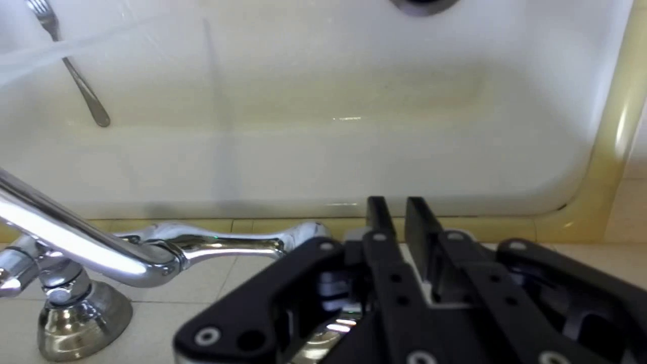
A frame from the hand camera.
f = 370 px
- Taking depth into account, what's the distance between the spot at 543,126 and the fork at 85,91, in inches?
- 24.3 inches
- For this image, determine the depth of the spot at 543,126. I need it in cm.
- 40.3 centimetres
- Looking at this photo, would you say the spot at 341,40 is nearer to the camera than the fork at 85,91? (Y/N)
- Y
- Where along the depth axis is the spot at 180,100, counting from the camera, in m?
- 0.544 metres
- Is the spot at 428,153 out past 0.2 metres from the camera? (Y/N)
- Y
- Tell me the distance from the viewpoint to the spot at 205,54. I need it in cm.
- 51.0 centimetres
